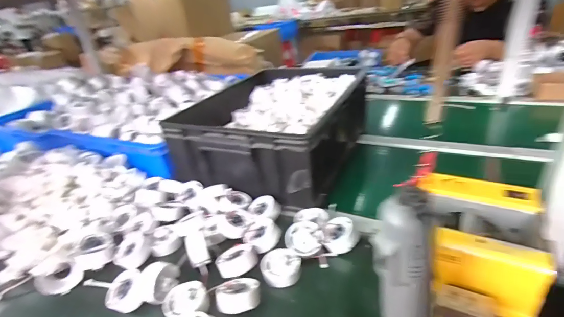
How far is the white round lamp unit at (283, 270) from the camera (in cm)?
46.2
